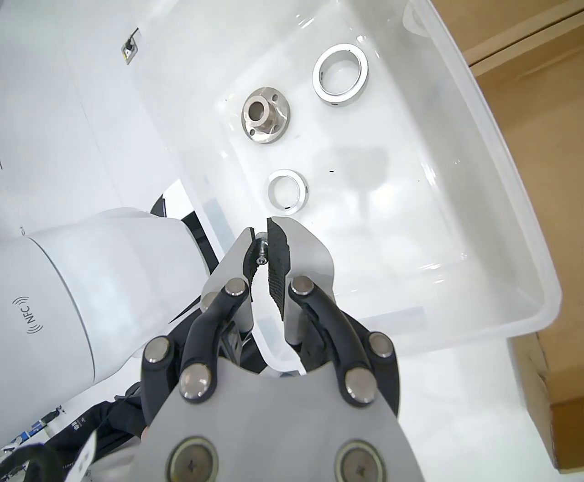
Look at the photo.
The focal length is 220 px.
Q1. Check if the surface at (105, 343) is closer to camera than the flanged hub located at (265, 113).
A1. No

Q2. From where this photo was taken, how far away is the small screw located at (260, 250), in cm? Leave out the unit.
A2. 12.4

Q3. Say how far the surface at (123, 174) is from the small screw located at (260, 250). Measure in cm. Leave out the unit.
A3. 162.7

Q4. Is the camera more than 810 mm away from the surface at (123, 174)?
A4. Yes

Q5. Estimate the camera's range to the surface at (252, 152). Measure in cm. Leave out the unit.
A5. 25.9

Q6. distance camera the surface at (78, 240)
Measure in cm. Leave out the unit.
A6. 26.5

